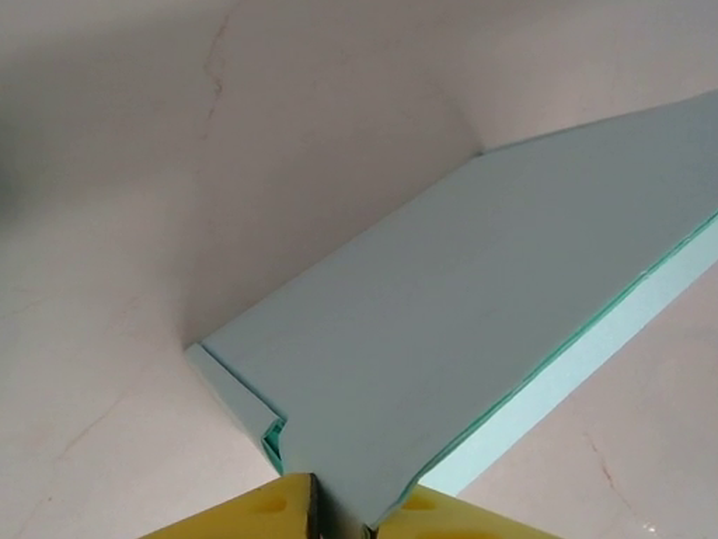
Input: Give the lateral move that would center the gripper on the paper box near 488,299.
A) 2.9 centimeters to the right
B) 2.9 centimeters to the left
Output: A
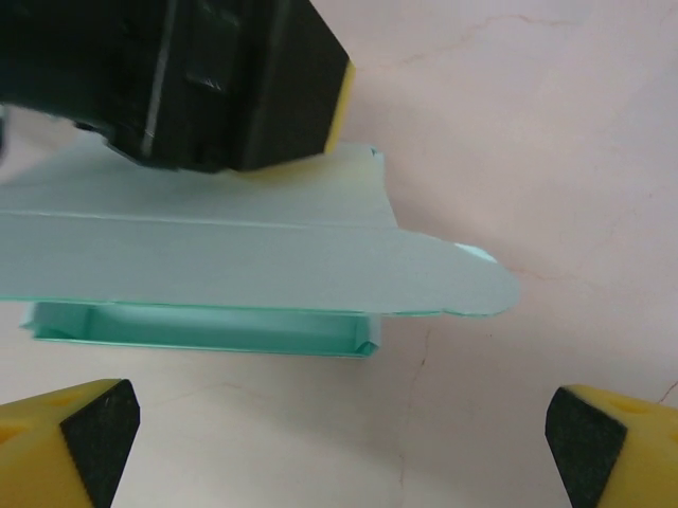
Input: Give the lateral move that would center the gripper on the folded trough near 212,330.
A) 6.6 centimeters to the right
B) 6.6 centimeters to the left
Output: B
